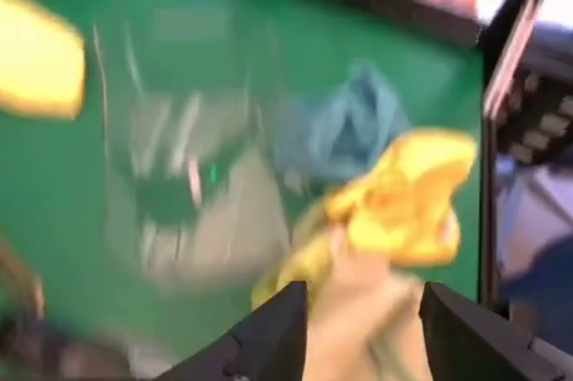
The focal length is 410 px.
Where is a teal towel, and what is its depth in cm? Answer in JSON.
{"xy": [335, 130], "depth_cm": 40.2}
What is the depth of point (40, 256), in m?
0.377
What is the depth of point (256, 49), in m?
0.534
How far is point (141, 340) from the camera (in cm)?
36.5
